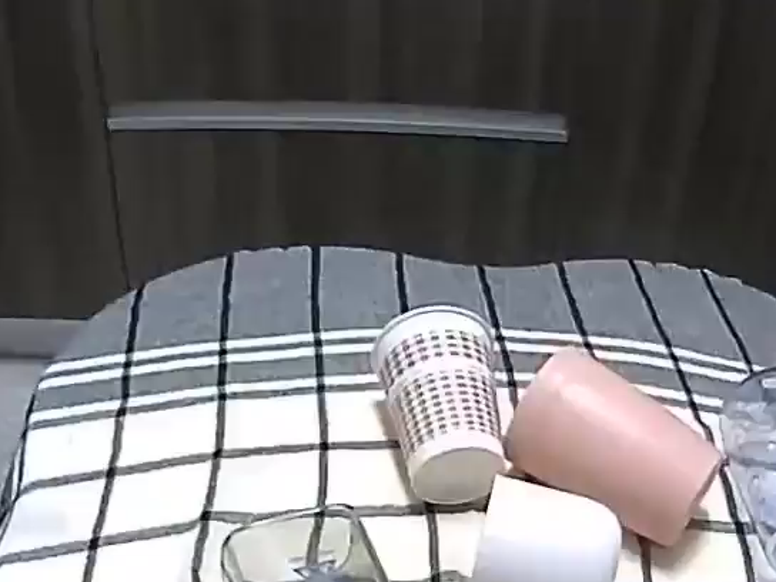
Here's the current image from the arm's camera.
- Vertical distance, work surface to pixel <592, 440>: 51 mm.
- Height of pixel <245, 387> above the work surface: 0 mm.
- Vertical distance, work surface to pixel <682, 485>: 46 mm.
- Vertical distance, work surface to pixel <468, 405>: 51 mm.
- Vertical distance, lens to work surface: 343 mm.
